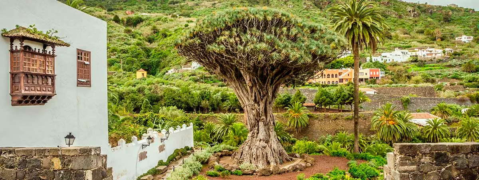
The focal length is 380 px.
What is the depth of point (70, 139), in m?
9.86
